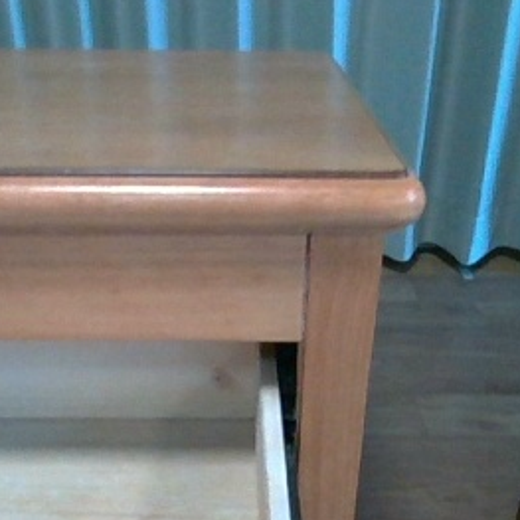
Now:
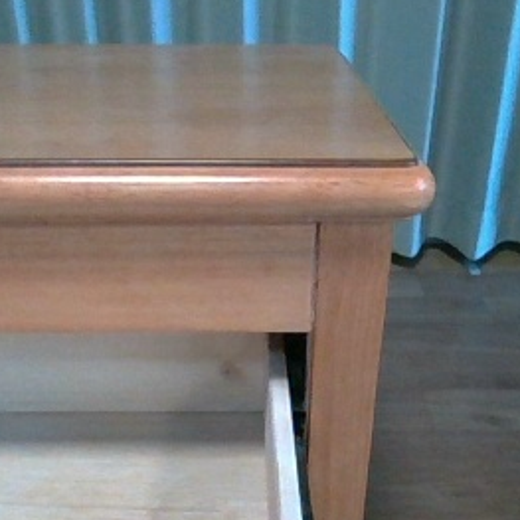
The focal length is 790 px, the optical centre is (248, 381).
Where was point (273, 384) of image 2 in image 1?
[264, 392]
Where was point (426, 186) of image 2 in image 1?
[415, 198]
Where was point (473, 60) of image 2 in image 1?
[467, 66]
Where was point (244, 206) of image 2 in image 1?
[235, 217]
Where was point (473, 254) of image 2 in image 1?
[467, 259]
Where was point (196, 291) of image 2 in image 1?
[188, 300]
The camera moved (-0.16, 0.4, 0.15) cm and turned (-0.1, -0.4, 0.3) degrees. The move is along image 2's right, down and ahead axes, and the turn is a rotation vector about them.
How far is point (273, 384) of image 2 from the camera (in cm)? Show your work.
Same point in image 1: (264, 392)
Lens distortion: small
With the camera's turn undone = (264, 392) rotated by (0.1, 0.4, -0.3) degrees = (270, 391)
Disparity in y = 391 - 384 = 7 px, too small to triangulate
Estimated depth: about 44.3 cm
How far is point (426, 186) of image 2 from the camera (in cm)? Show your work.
Same point in image 1: (415, 198)
Lens distortion: small
With the camera's turn undone = (415, 198) rotated by (0.1, 0.4, -0.3) degrees = (420, 195)
Disparity in y = 195 - 186 = 9 px, too small to triangulate
Estimated depth: about 37.7 cm
